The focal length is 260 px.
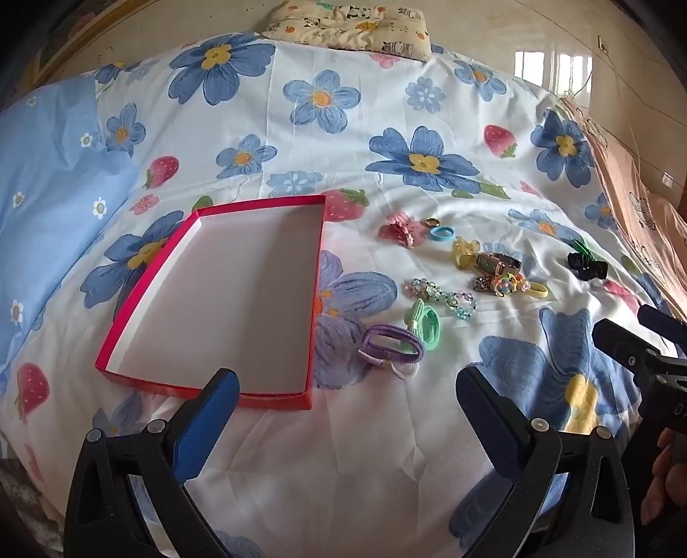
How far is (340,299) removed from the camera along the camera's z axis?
0.847ft

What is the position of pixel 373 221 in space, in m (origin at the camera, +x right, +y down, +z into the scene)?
(0.039, -0.113, 0.398)

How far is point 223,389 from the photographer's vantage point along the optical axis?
0.09 metres

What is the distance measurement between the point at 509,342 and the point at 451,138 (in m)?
0.61

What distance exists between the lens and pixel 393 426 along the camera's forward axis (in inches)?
6.34

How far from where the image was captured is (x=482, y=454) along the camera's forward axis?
13.8cm

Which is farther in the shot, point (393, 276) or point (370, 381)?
point (393, 276)

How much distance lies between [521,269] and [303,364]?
30.9cm

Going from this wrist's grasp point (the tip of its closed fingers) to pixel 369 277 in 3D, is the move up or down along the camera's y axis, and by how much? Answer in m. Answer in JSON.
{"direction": "up", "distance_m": 0.052}

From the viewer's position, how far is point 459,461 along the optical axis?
13.7cm

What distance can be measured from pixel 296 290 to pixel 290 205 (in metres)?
0.17

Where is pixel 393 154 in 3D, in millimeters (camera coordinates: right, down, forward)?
(109, -338, 573)

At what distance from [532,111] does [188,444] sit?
996 millimetres

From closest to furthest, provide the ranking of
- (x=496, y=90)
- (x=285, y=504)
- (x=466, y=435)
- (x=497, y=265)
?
(x=285, y=504)
(x=466, y=435)
(x=497, y=265)
(x=496, y=90)

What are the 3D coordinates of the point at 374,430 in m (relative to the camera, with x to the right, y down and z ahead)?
(0.018, 0.091, 0.159)

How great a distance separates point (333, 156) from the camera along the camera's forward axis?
0.56 metres

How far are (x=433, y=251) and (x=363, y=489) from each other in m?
0.29

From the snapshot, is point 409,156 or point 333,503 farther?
point 409,156

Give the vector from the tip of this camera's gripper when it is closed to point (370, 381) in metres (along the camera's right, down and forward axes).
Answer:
(0.017, 0.031, 0.062)

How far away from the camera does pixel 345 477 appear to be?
5.36 inches

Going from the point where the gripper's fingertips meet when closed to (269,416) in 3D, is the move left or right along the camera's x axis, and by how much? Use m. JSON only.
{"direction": "left", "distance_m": 0.056}

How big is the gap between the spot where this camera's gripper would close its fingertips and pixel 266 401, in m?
0.07

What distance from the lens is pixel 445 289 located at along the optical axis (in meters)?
0.27

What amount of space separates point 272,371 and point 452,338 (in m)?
0.15

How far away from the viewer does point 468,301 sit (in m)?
0.25

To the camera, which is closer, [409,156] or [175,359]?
[175,359]

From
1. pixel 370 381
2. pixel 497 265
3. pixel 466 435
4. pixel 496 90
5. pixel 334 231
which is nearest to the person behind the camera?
pixel 466 435
